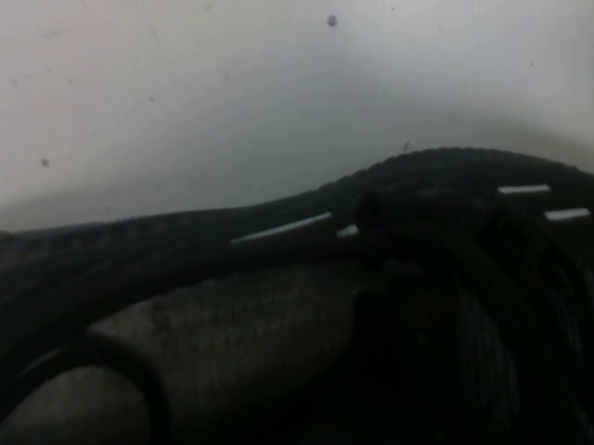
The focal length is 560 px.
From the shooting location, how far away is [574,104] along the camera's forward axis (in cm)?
20.6

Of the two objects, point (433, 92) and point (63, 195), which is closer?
point (63, 195)

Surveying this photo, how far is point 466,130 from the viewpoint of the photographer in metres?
0.191

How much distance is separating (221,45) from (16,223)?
7.6 centimetres

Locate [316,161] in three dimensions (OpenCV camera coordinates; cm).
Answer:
(0.9, -2.1, 17.4)

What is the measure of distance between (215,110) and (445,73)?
80 millimetres

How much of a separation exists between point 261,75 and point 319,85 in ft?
0.062

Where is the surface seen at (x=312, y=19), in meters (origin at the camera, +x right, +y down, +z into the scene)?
(0.007, -0.065, 0.175)

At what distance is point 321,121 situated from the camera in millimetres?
175

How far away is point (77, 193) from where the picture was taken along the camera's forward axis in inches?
5.96

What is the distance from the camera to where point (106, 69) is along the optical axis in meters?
0.155

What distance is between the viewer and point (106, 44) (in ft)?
0.508

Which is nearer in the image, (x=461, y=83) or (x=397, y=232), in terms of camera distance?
(x=397, y=232)

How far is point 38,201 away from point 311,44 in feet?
0.303

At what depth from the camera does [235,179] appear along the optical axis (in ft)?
0.542

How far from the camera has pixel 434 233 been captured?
153 millimetres

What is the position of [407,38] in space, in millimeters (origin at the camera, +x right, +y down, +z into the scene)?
(39, -63, 185)

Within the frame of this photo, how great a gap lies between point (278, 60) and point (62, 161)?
0.228 ft

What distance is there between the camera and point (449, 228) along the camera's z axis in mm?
153

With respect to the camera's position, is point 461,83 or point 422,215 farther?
point 461,83
